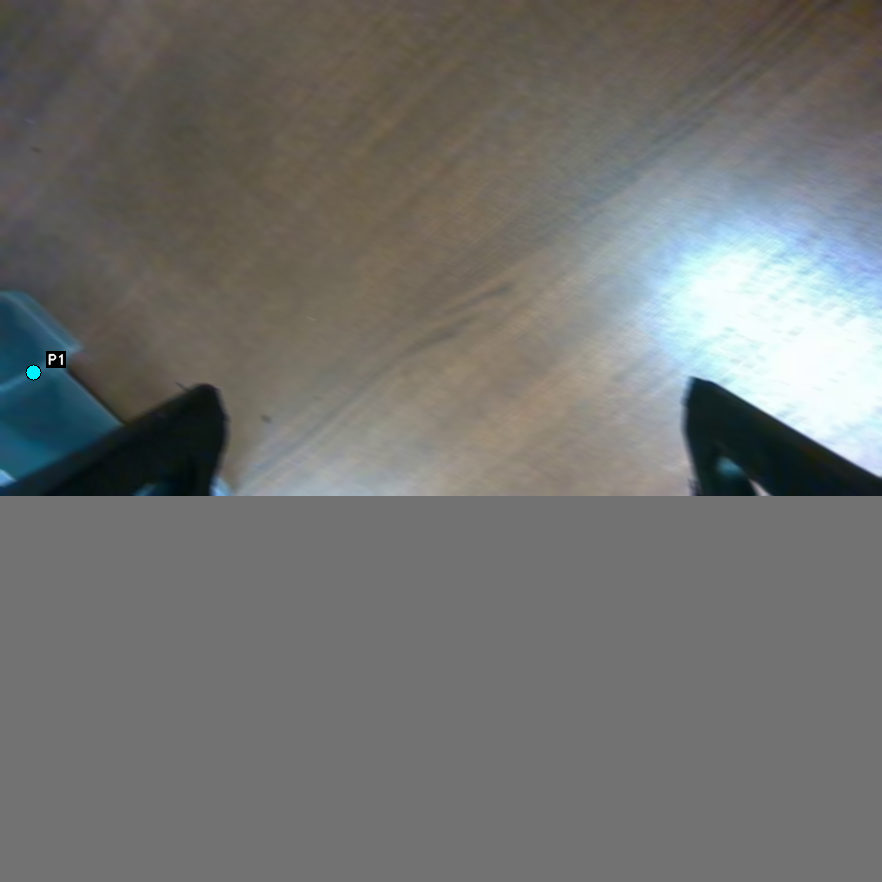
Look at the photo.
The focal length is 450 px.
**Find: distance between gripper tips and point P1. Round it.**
39 centimetres in a straight line.

